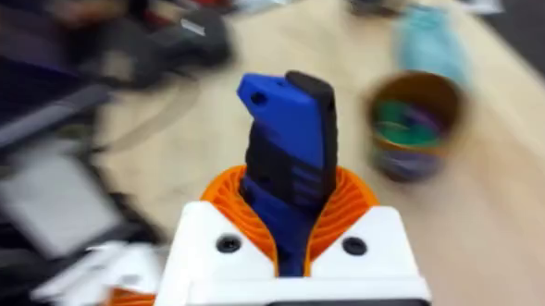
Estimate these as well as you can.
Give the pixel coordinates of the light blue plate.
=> I don't see the light blue plate anywhere in the frame.
Find the bucket and give the pixel.
=> x=414, y=122
How far back from the lens is the spot at x=277, y=177? Report lengths in inches. Reply in plain English.
=> I'd estimate 6.4 in.
